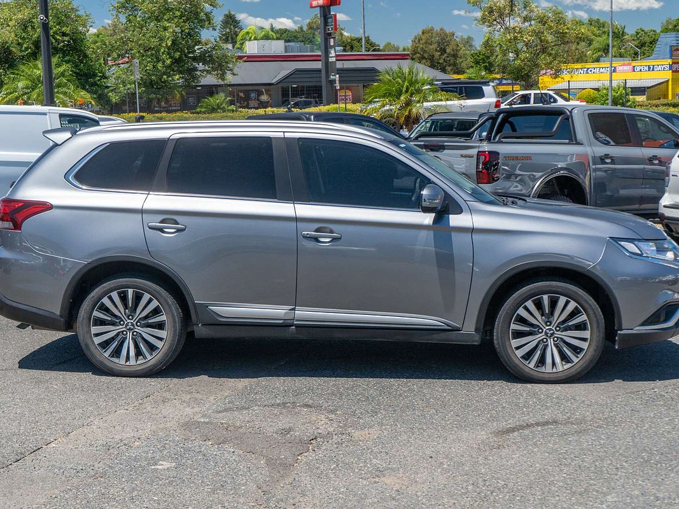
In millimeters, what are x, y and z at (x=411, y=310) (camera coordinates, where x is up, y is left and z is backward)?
(-390, -498, -5786)

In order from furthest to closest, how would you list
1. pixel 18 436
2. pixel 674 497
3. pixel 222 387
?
pixel 222 387, pixel 18 436, pixel 674 497

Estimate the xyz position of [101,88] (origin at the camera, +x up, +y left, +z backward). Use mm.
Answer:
(9259, 13294, -46600)

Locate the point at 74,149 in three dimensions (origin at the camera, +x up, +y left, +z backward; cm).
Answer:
(79, 197, -622)

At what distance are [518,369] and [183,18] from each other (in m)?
44.2

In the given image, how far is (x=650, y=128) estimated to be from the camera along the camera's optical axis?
12251 millimetres

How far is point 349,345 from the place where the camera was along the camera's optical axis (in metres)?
7.04

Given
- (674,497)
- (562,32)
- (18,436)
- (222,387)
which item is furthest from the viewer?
(562,32)

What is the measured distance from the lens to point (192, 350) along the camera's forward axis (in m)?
6.90

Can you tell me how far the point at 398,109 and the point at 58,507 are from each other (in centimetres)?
2140

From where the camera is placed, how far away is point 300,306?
19.2ft

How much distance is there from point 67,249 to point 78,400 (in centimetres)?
109

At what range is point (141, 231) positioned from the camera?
19.4 ft

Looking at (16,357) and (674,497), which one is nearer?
(674,497)

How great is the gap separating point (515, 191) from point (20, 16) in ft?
124

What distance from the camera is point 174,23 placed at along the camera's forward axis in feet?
151

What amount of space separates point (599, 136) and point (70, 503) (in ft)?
31.0

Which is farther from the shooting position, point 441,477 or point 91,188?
point 91,188

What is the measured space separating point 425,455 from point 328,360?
2056mm

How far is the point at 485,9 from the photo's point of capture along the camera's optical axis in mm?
41858

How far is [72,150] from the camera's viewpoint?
6227mm

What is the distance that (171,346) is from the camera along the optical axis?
19.6ft
